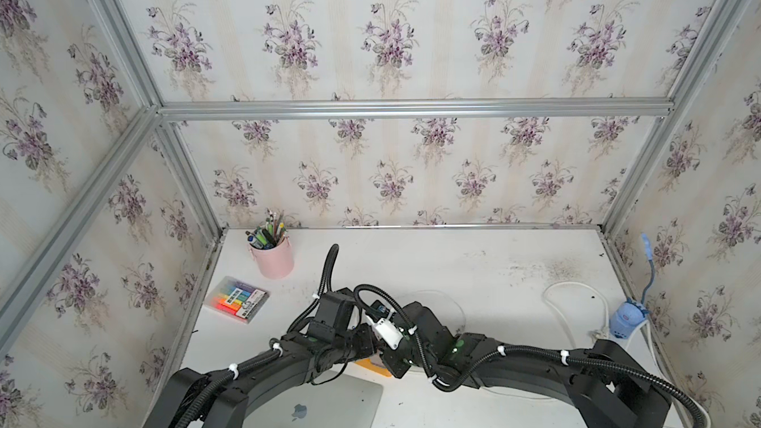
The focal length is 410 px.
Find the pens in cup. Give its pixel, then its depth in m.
(266, 238), 1.025 m
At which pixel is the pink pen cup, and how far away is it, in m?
(278, 263), 1.062 m
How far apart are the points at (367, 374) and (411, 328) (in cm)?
32.4
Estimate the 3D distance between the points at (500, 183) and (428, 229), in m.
0.248
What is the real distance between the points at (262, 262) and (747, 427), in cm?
110.9
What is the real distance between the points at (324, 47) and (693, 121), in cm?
83.9
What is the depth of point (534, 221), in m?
1.259
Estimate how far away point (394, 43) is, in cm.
89.0
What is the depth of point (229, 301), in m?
1.034
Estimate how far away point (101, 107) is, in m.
0.803
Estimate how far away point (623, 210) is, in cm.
118.4
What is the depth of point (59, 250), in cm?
65.4
